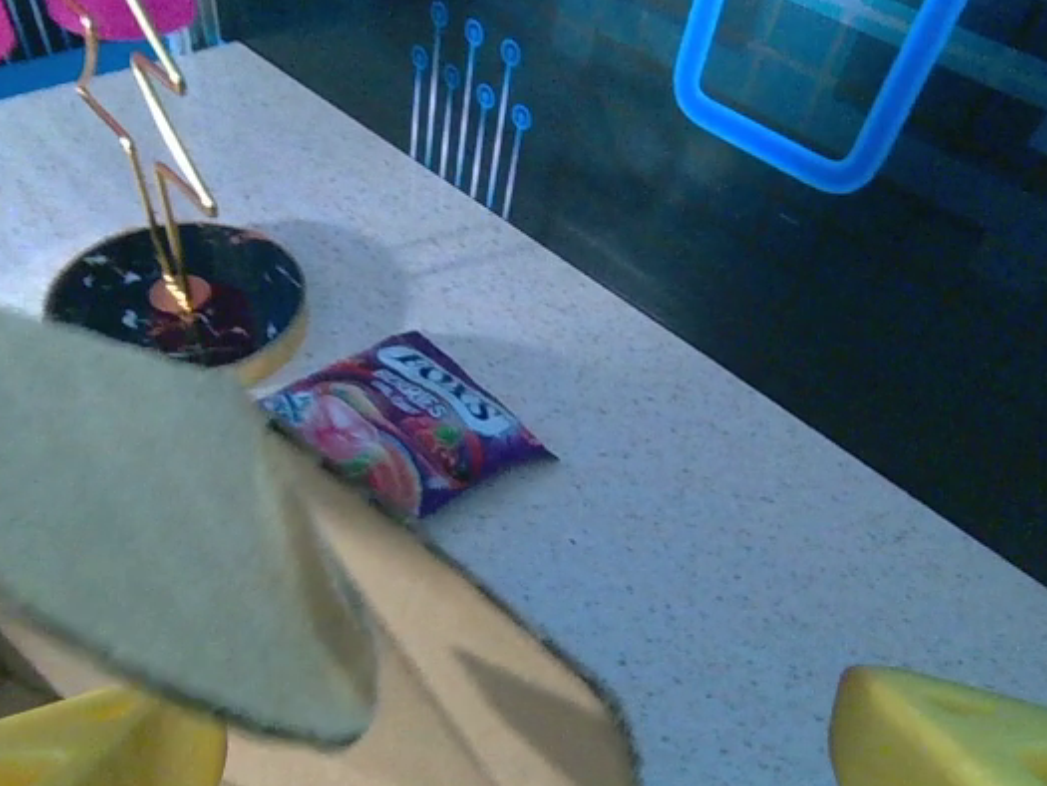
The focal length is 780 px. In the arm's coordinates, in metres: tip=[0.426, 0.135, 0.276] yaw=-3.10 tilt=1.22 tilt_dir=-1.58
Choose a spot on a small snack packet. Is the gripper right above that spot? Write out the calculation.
Small snack packet: at (403, 421)
Where the gripper would land: (525, 712)
Error right in the picture ~ -0.031 m
Error up in the picture ~ 0.238 m
Picture right, in the arm's axes = (cos(yaw), sin(yaw)) = (cos(-3.10), sin(-3.10)) = (-0.999, -0.042)
Picture up, in the arm's axes = (-sin(yaw), cos(yaw)) = (0.042, -0.999)
Move = error right * picture right + error up * picture up = -0.031 * (-0.999, -0.042) + 0.238 * (0.042, -0.999) = (0.041, -0.236) m
Target = tip + move = (0.426, 0.135) + (0.041, -0.236) = (0.467, -0.101) m
Length of the move = sqrt(0.041**2 + (-0.236)**2) = 0.240 m
Lined up (within 0.02 m)? 0.240 >= 0.02, so no
